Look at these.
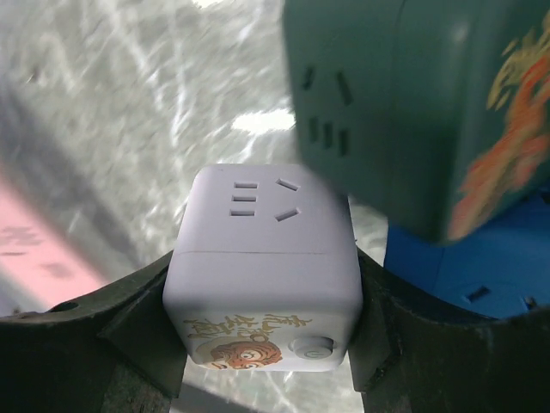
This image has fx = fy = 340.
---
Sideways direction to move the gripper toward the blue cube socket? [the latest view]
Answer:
right
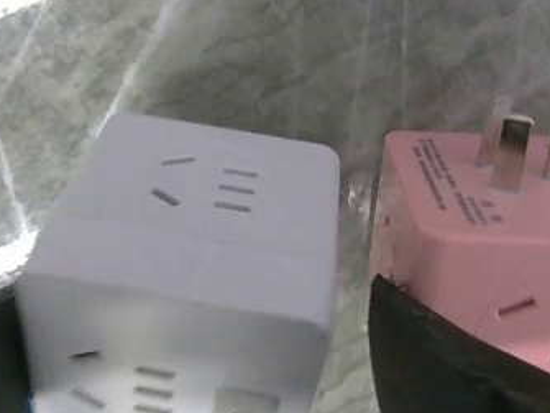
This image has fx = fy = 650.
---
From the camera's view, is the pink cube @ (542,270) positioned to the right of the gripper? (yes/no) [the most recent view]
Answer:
Yes.
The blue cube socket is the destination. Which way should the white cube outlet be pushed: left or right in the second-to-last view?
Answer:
right
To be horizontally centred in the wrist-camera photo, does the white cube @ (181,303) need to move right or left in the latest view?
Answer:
right
